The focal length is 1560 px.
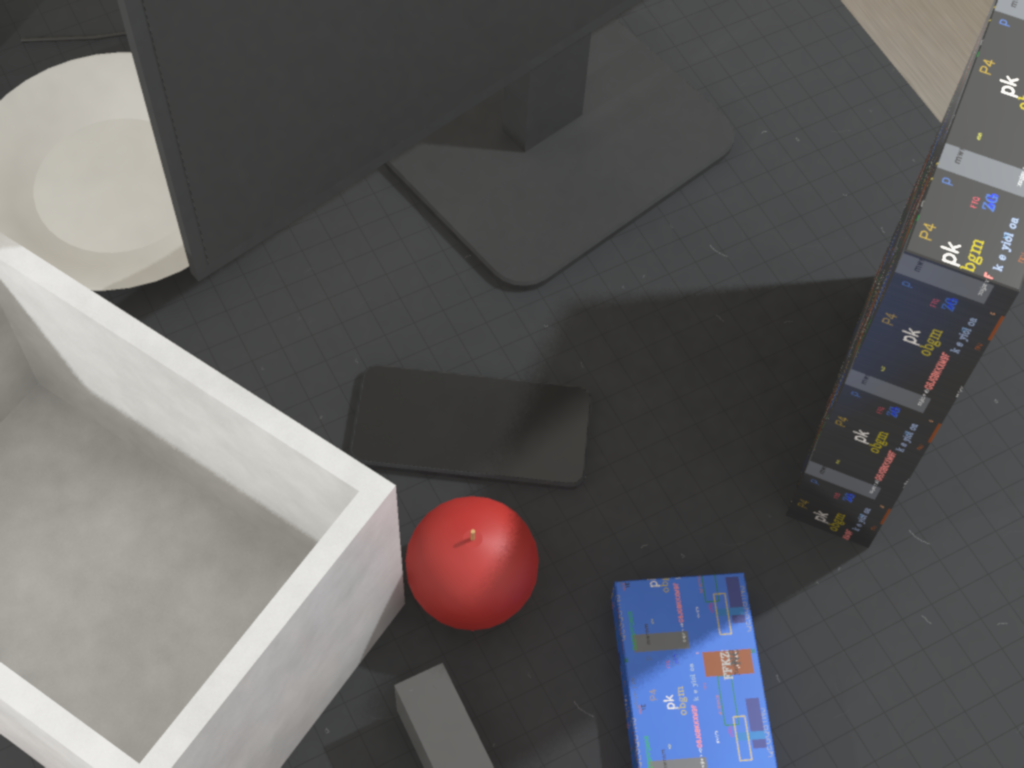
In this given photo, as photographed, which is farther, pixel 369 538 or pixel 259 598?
pixel 259 598

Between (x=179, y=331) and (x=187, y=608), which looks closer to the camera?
(x=187, y=608)

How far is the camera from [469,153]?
1.117m

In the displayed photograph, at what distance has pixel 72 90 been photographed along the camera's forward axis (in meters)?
1.126

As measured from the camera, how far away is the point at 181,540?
3.192 feet

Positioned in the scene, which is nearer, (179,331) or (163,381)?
(163,381)

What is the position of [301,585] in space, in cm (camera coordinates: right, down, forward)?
(-10.6, 10.1, 78.3)

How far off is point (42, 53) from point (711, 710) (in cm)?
68.7

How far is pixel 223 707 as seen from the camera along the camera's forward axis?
29.83 inches

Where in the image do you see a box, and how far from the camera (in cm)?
[928, 297], 75.4 cm

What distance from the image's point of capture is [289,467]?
0.848m

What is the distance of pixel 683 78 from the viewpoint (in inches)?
46.05

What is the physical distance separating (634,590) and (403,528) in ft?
0.500

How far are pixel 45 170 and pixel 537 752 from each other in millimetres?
539

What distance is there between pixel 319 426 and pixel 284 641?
0.253 meters

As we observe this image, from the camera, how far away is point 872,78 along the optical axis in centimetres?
117.6

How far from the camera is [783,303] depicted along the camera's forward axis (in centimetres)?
107.6

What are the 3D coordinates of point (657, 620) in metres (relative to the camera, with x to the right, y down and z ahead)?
(0.087, 0.141, 0.933)
